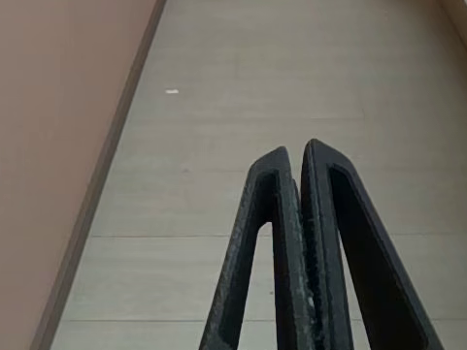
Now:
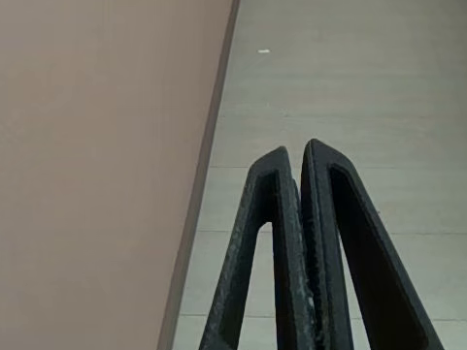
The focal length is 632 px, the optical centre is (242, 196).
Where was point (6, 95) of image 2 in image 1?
out of view
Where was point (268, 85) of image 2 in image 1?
[170, 134]
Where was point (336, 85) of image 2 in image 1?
[245, 133]
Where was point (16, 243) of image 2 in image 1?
out of view
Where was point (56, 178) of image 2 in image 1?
out of view
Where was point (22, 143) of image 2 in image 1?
out of view
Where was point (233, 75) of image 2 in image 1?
[134, 121]
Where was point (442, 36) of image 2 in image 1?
[367, 72]
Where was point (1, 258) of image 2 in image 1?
out of view
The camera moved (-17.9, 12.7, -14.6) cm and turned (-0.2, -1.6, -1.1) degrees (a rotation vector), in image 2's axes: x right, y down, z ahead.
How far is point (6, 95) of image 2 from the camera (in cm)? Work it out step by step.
In image 1: out of view, so can't triangulate
Estimated depth ≈ 43.8 cm
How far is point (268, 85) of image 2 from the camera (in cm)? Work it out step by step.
In image 1: (170, 134)
Lens distortion: small
With the camera's turn undone = (170, 134) rotated by (0.2, 1.6, 1.1) degrees = (189, 131)
Parallax in x = 189 - 268 = -79 px
Pixels from centre = 189 - 242 = -53 px
Depth = (focal length * move right - pixels from centre * move ahead) / parallax = (632 * (-17.9) - (-53) * (-14.6)) / (-79) = (-11312.8 - 773.8) / (-79) = -12086.6 / (-79) = 153.0 cm
